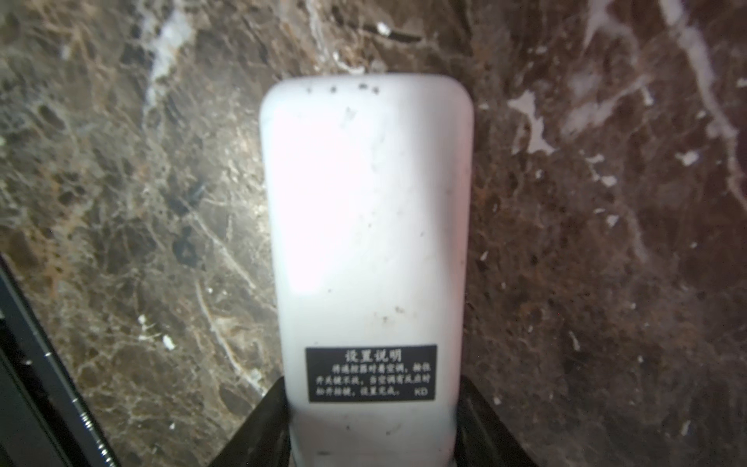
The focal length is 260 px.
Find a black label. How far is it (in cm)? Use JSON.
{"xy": [351, 373], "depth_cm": 7.0}
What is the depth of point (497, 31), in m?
0.07
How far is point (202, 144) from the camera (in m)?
0.08
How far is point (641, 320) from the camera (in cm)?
9.1
